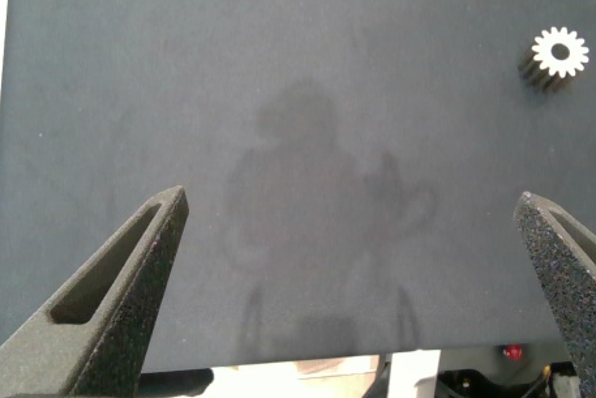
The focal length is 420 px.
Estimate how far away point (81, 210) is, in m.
0.33
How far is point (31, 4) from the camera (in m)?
0.36
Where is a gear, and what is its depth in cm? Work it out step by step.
Pixel: (556, 58)
Endpoints: (533, 46), (575, 72)
Apparent size = sqrt((575 - 533)**2 + (72 - 46)**2) = 49 px
Physical size ~ 3.7 cm
Distance from the camera = focal length * physical size / apparent size = 420 * 3.7 / 49 = 31.7 cm
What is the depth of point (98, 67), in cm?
35.0
